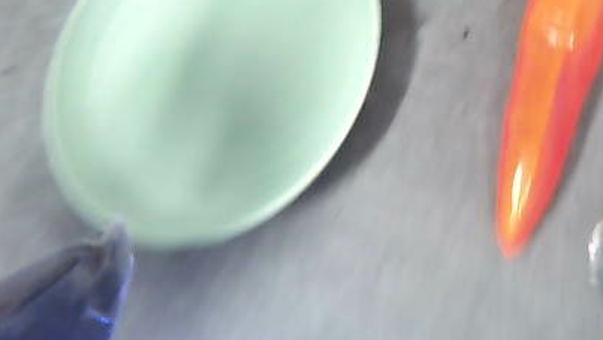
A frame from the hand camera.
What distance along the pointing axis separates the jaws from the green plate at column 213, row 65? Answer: 9.8 inches
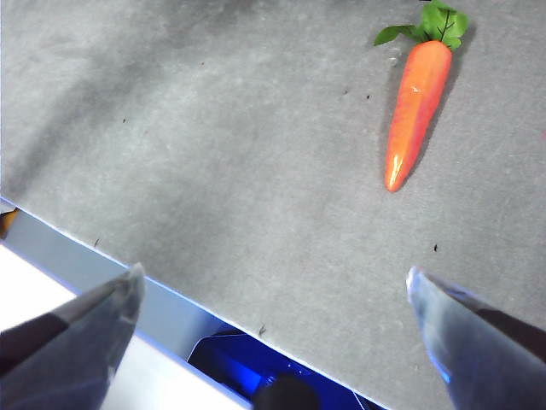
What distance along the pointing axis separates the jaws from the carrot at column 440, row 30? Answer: 10.7 inches
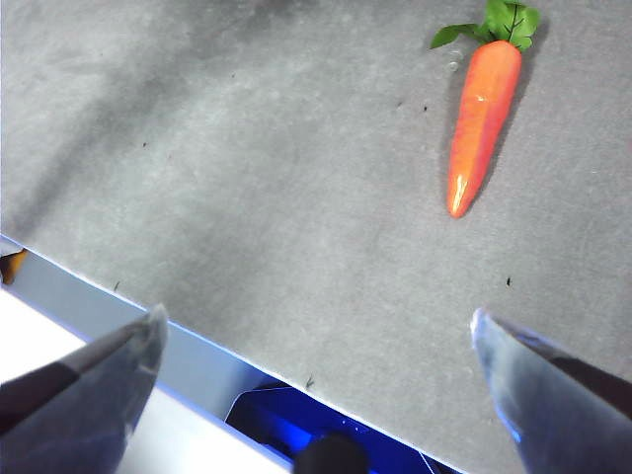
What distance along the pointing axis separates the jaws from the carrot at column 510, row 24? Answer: 10.7 inches
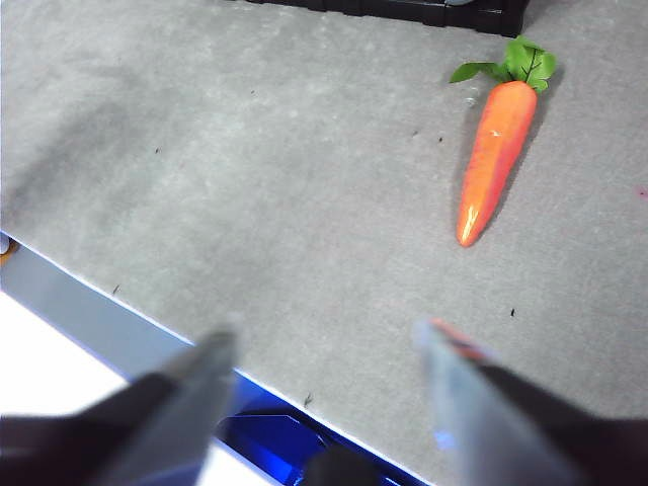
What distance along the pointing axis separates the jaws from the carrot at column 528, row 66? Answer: 11.2 inches
